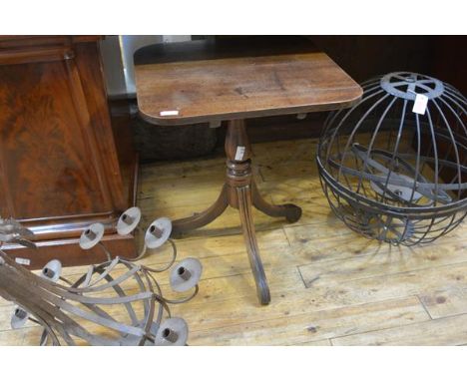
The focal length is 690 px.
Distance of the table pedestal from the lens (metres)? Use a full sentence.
From the lens, the table pedestal is about 2.07 metres away.

